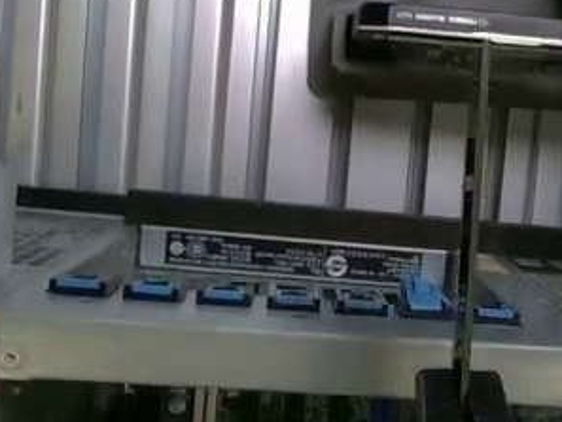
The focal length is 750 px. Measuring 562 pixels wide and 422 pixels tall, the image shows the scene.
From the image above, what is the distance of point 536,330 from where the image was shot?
22.1 cm

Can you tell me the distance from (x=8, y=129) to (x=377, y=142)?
0.173 meters

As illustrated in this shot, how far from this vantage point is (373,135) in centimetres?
36.6

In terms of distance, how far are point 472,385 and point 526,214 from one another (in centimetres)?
25.0

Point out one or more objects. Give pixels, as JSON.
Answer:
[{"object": "ram", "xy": [472, 207]}]

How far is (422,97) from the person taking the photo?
0.354 metres

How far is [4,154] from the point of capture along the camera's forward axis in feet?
1.203

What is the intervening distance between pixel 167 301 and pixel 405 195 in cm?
17.8

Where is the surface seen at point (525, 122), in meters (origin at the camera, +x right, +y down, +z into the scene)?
(0.124, -0.045, 0.366)

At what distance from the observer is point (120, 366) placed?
0.671 feet

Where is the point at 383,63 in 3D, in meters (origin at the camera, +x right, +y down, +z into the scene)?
(0.045, -0.065, 0.321)

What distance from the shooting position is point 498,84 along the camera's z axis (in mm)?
353

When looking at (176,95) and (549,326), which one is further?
(176,95)

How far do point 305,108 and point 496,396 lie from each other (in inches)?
9.73

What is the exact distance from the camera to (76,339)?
20.4 centimetres

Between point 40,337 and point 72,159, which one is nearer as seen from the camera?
point 40,337

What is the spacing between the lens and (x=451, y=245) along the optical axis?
1.153 ft

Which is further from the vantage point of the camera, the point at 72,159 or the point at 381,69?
the point at 72,159
